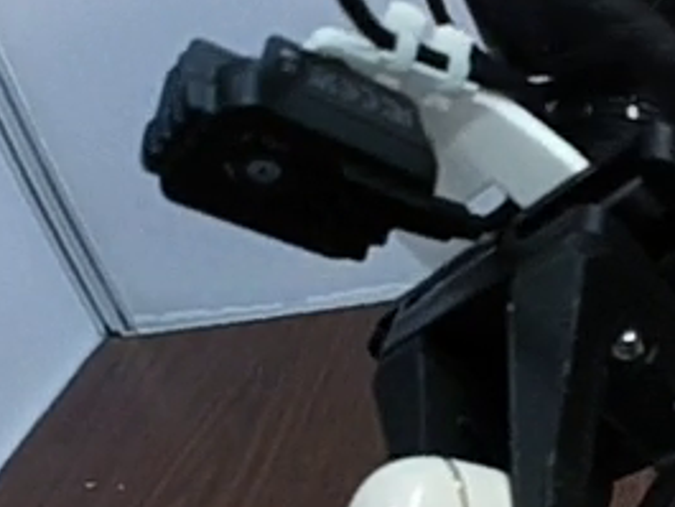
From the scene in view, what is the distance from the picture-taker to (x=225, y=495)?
0.58 m

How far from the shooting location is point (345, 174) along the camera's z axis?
164mm

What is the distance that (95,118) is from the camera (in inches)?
32.52

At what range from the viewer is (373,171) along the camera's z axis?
16.3 cm

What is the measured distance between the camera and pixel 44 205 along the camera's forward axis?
2.884 ft

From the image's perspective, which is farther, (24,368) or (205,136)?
(24,368)

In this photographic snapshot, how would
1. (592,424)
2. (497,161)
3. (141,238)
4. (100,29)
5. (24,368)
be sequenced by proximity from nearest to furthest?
1. (592,424)
2. (497,161)
3. (100,29)
4. (24,368)
5. (141,238)

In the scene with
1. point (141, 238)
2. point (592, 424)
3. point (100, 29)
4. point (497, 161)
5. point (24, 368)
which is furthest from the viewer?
point (141, 238)

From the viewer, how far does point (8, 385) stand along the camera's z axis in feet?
2.61

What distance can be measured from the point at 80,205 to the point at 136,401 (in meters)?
0.25

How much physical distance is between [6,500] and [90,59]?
41.4cm

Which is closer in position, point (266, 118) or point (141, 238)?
point (266, 118)

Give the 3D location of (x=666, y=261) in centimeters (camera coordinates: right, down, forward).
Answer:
(6.7, 0.2, 16.6)

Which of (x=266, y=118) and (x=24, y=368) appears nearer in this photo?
(x=266, y=118)

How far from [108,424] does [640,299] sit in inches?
25.42

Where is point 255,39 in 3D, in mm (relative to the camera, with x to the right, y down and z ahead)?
(-72, -184, 724)

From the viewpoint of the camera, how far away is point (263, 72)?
15.0cm

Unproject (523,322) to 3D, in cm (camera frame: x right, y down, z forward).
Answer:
(3.6, 1.3, 16.2)

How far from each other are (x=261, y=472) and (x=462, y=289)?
0.44 m

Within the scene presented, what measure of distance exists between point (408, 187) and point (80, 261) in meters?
0.80

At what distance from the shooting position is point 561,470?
0.14m

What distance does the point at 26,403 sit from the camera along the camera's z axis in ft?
2.64

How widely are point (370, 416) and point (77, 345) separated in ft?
1.39
